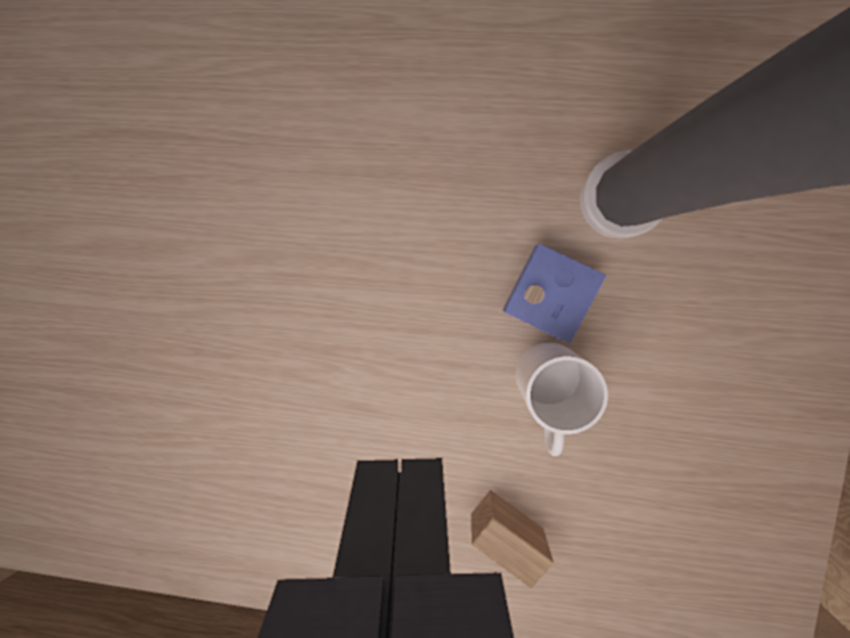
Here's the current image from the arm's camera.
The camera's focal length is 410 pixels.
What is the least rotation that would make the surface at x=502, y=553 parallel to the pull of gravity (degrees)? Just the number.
90

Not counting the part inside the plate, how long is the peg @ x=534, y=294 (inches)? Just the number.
0.3

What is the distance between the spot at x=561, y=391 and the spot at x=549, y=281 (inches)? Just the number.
5.2

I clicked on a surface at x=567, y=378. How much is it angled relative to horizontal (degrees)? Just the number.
0

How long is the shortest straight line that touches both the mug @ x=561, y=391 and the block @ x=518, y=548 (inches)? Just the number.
3.6

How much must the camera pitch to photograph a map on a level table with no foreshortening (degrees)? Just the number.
8

